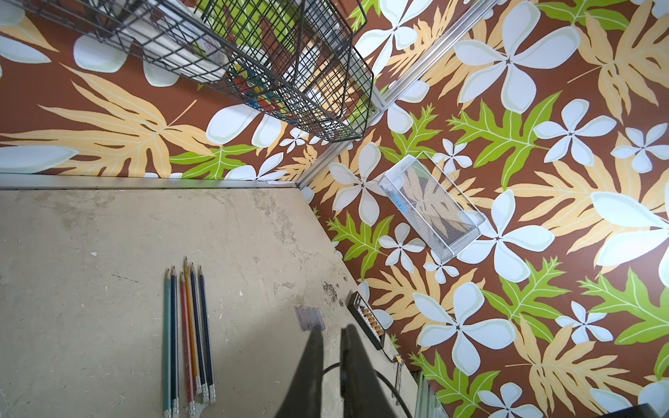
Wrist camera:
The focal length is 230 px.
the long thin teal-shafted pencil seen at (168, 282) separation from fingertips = 36 cm
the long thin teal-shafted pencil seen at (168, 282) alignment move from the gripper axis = 25 cm to the left; 16 cm down
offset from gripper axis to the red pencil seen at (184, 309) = 22 cm to the left; 19 cm down
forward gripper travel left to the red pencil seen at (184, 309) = 18 cm
